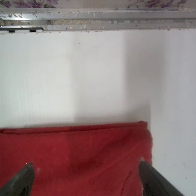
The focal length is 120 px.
how far forward must the claw go to be level with the red cloth at [68, 151]
Give it in centimeters.

5.2

How far laterally do the gripper fingers have to travel to be aligned with the red cloth at [68, 151], in centimeters? Use signs: + is left.

2.8

